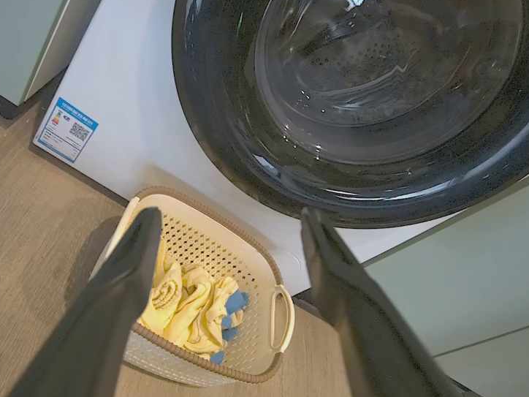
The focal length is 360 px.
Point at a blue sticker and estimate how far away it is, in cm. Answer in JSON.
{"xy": [69, 127], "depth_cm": 56.8}
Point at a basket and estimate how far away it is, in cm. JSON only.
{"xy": [202, 237], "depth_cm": 62.2}
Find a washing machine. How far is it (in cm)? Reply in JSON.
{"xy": [345, 63], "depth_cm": 45.6}
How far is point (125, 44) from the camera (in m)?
0.47
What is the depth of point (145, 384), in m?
0.52
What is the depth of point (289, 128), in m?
0.50
